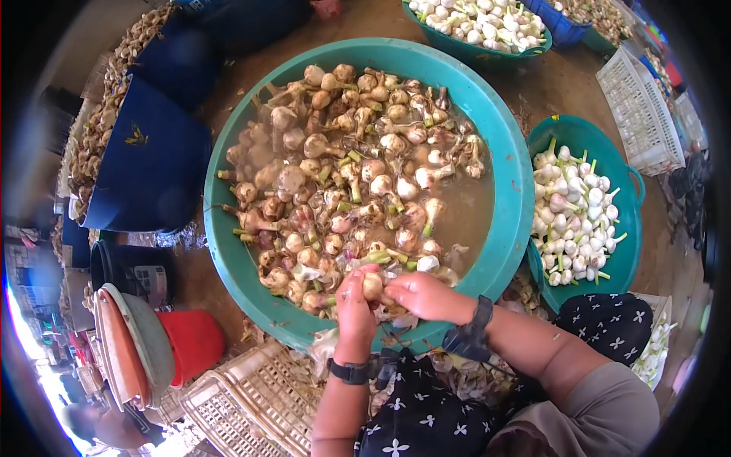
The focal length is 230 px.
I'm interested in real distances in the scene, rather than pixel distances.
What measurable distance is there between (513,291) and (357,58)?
2.385 feet

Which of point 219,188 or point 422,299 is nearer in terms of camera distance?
point 422,299

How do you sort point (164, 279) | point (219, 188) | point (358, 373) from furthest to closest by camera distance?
point (164, 279), point (219, 188), point (358, 373)

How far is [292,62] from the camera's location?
477 millimetres

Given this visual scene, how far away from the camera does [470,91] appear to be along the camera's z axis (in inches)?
16.92

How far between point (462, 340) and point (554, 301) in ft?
1.09

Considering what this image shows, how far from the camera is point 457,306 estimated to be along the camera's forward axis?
285 mm

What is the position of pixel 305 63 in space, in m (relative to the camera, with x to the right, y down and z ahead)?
(-0.148, -0.443, 0.488)

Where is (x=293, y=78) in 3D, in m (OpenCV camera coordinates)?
(-0.188, -0.424, 0.527)

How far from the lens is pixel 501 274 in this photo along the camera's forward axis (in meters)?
0.37

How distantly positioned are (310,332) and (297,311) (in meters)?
0.07

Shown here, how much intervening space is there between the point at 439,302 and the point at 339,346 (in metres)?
0.16

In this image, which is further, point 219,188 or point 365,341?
point 219,188

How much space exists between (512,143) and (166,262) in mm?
1267

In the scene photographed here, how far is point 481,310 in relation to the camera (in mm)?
273

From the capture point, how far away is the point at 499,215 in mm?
448

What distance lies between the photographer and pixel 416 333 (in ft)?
1.32

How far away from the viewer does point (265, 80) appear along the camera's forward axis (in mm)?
486

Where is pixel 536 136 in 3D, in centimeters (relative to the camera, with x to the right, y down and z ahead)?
(43.4, -23.5, 42.6)

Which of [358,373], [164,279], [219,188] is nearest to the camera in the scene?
[358,373]

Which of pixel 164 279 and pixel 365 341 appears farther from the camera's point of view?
pixel 164 279

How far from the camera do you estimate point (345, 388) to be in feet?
0.96

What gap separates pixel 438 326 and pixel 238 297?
1.378ft
